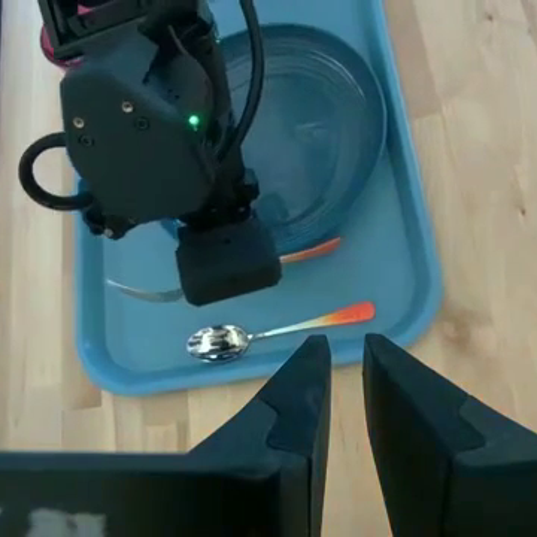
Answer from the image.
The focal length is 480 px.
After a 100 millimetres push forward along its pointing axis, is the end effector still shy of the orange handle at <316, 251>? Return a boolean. True
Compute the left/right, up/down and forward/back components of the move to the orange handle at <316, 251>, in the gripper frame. Right by 7 millimetres; down by 76 millimetres; forward by 325 millimetres
